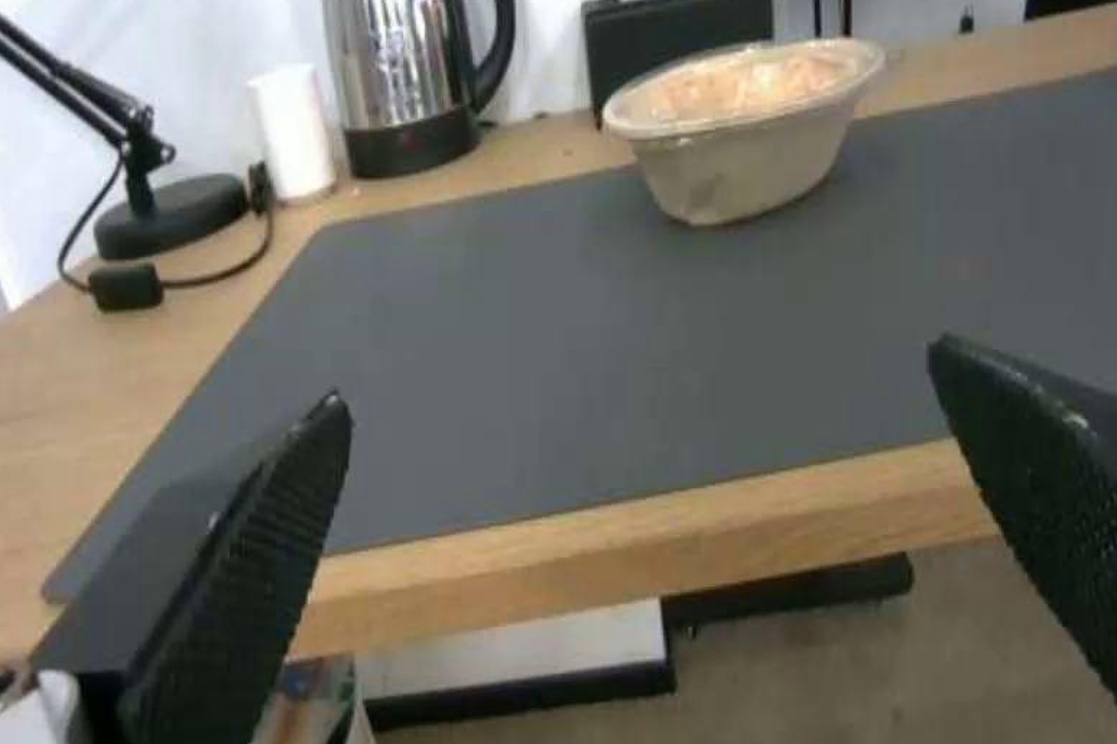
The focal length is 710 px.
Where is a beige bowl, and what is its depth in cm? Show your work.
Pixel: (744, 126)
Edges: (638, 166), (875, 82)
Apparent size = sqrt((875 - 638)^2 + (166 - 82)^2) = 251 px
True size: about 15.7 cm
Distance from the camera = focal length * true size / apparent size = 710 * 15.7 / 251 = 44.4 cm
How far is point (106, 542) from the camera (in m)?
0.289
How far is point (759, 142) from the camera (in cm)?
43.7
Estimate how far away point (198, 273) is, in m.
0.584
